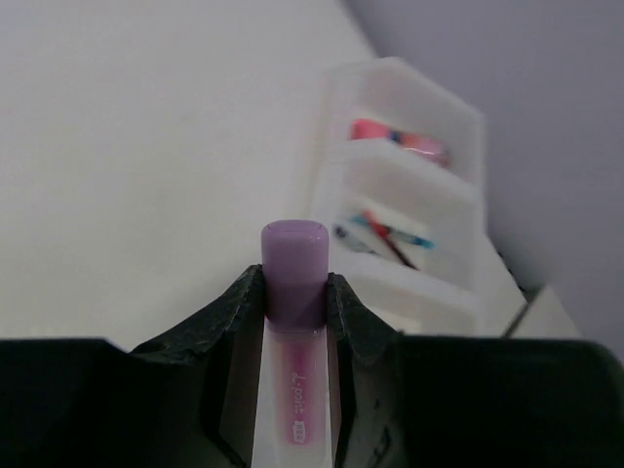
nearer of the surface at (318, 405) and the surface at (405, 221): the surface at (318, 405)
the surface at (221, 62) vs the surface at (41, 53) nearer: the surface at (41, 53)
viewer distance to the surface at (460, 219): 16.7 inches
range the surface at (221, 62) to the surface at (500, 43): 12.9 inches
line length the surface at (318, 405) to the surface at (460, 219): 12.7 inches
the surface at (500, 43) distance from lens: 17.9 inches
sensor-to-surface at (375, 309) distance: 15.6 inches
